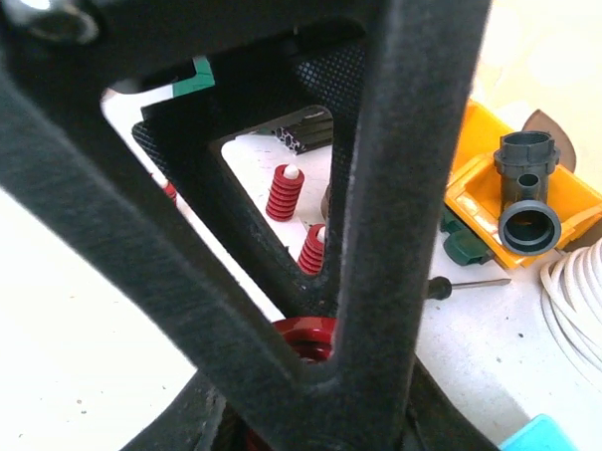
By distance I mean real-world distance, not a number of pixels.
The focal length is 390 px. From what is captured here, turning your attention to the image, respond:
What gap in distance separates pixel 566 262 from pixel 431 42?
487mm

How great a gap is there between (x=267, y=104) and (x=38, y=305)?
0.282 metres

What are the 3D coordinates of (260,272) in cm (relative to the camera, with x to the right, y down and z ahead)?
(-1.1, 1.3, 10.6)

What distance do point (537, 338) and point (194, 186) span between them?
42.2cm

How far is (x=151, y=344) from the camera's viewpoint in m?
0.288

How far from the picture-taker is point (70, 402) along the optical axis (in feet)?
0.815

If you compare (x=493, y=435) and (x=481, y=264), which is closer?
(x=493, y=435)

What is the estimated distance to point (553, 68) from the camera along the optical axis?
50.4 cm

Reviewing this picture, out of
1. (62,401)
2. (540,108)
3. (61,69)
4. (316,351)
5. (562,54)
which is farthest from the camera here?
(540,108)

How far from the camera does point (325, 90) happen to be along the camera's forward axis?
9.2cm

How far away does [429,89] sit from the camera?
1.66 inches

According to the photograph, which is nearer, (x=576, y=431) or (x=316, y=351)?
(x=316, y=351)

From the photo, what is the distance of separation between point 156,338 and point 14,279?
11.9 cm

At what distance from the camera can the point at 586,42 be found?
0.472 metres

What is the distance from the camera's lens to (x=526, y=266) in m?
0.465

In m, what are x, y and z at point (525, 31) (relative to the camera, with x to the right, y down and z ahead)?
(0.307, -0.265, 0.520)

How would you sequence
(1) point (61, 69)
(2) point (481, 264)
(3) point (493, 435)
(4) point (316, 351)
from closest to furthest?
(1) point (61, 69) → (4) point (316, 351) → (3) point (493, 435) → (2) point (481, 264)

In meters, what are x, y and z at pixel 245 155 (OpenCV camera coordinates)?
(-0.069, -0.086, 0.477)

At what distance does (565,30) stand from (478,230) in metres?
0.288

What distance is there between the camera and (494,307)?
0.411 meters

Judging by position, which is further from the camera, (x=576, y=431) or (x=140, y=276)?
(x=576, y=431)

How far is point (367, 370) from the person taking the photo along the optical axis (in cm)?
5.5

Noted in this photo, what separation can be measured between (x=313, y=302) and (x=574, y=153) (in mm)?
549
